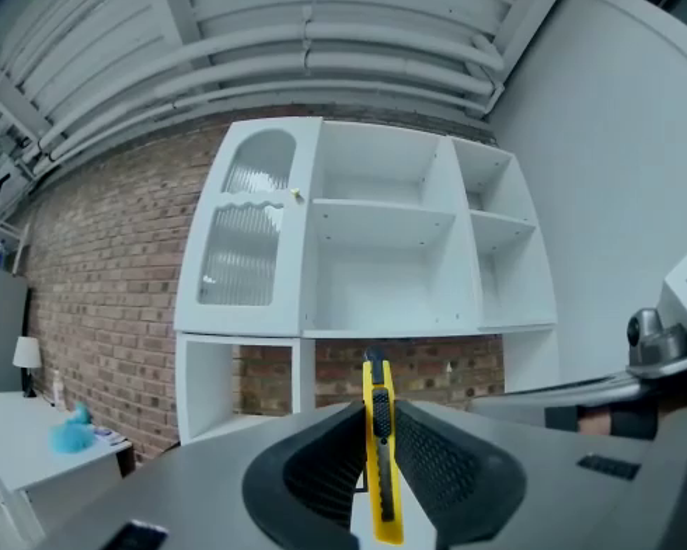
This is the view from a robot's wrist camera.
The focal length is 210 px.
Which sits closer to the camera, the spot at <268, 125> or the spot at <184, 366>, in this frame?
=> the spot at <184, 366>
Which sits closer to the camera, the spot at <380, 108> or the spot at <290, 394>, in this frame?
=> the spot at <290, 394>
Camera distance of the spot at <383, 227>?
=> approximately 60.7 cm
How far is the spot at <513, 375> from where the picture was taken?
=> approximately 53.9 cm
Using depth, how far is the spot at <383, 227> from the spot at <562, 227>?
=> approximately 81.0 cm
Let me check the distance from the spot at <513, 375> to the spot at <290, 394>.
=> approximately 78.8 cm
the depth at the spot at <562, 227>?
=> approximately 61.2 cm
